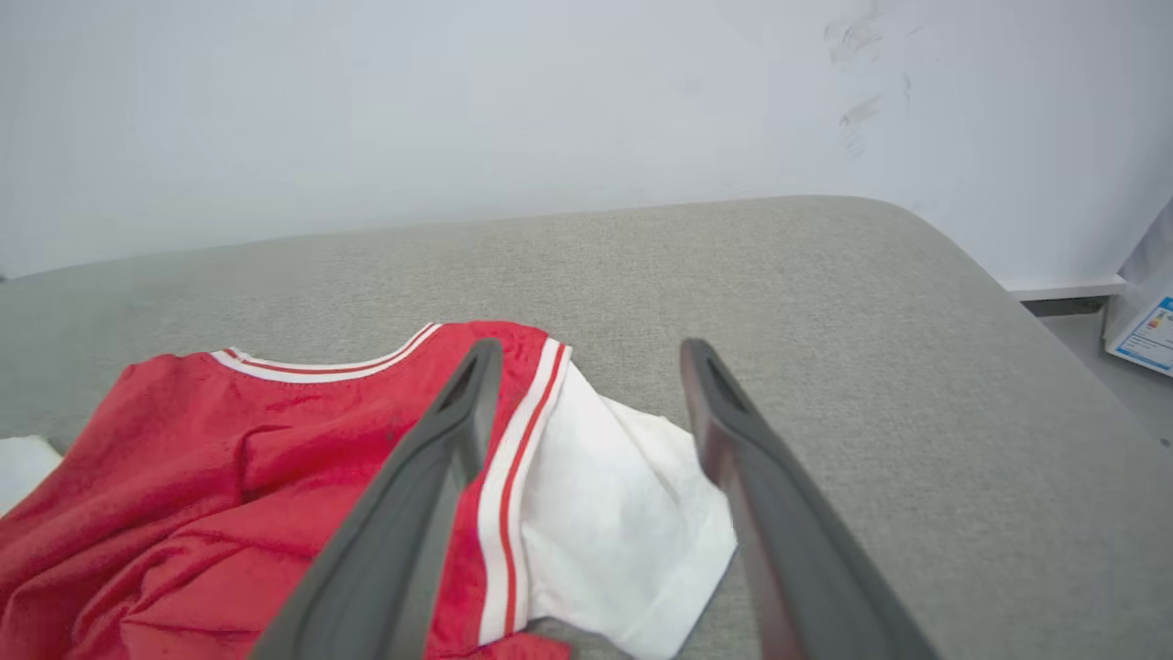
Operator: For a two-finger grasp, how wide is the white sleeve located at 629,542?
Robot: Width-wise, the white sleeve located at 629,542 comes in at 9.1 cm.
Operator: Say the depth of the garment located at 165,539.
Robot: The camera depth at the garment located at 165,539 is 18.8 cm.
